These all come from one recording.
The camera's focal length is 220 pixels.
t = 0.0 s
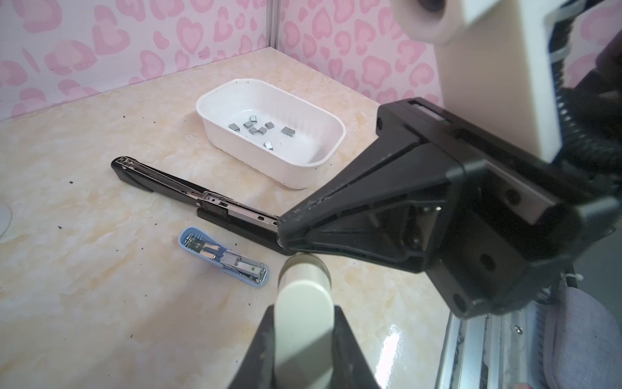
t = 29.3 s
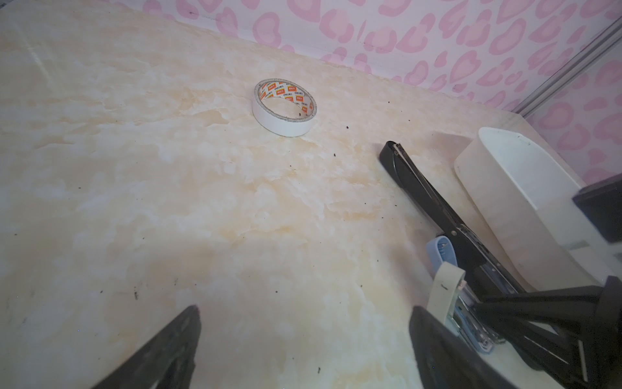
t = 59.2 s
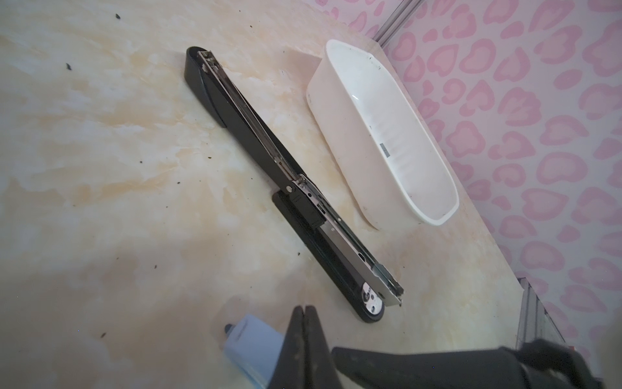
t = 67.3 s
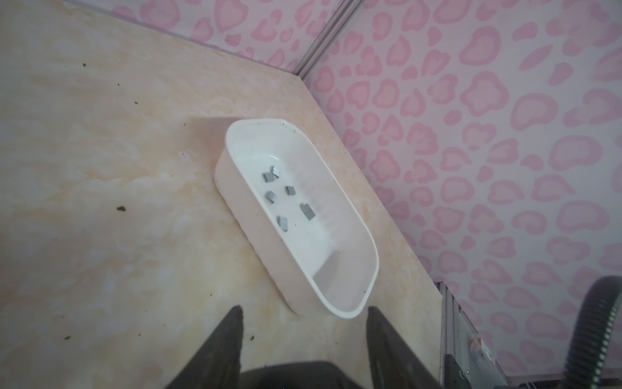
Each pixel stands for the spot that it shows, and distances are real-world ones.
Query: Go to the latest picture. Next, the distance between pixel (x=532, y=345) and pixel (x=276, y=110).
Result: Roughly 83.8 cm in a straight line.
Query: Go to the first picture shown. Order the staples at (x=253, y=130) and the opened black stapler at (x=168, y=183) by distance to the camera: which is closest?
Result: Should be the opened black stapler.
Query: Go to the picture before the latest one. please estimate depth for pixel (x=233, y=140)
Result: Somewhere near 20.7 cm.
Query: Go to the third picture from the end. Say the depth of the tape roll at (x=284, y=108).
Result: Around 33.7 cm.
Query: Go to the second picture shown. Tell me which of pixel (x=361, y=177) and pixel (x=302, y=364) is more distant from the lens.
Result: Pixel (x=361, y=177) is farther.
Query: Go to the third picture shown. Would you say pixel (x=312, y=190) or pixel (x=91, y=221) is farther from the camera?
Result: Pixel (x=312, y=190).
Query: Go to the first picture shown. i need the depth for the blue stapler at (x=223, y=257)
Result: That's 26.4 cm.
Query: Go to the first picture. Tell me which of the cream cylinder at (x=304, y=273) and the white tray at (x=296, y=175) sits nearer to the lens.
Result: The cream cylinder, I think.
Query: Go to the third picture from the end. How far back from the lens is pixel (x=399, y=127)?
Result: Around 40.7 cm.
